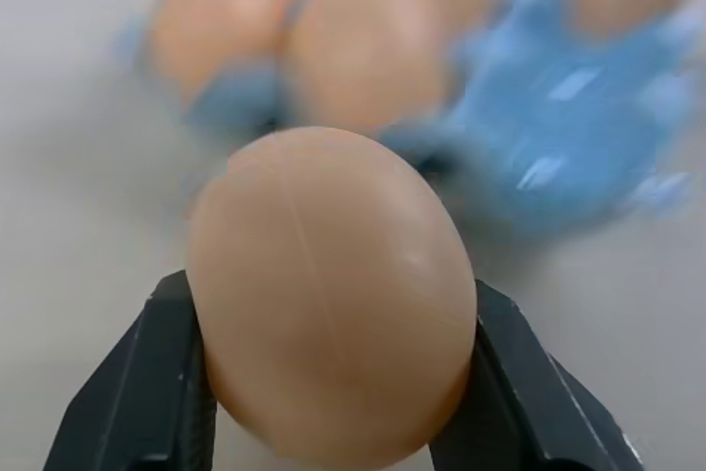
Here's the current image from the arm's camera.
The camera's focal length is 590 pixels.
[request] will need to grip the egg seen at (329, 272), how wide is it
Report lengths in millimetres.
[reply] roughly 35mm
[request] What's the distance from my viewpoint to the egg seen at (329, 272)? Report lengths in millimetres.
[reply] roughly 68mm
